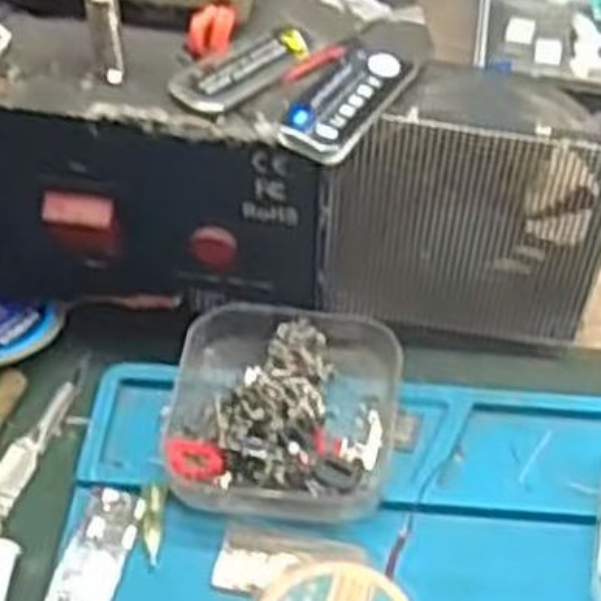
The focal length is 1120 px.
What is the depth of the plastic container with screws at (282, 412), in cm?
31.8
